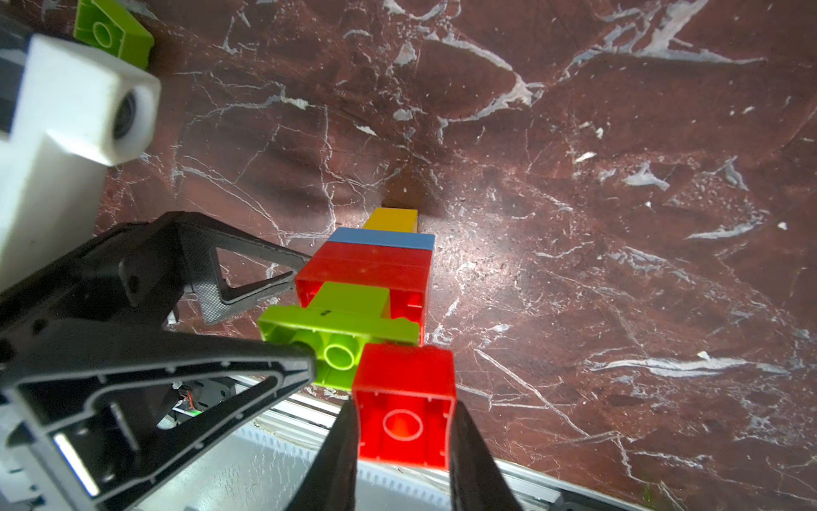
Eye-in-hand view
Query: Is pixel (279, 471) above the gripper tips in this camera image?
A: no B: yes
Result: A: no
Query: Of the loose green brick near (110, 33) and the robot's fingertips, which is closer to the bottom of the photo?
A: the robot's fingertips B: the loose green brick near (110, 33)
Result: A: the robot's fingertips
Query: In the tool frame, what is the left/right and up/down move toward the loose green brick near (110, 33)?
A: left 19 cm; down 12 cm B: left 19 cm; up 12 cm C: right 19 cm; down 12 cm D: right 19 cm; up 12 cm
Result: B: left 19 cm; up 12 cm
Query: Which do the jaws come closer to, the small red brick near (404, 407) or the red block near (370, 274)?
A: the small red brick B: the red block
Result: A: the small red brick
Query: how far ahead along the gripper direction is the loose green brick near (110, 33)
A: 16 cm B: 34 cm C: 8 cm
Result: A: 16 cm
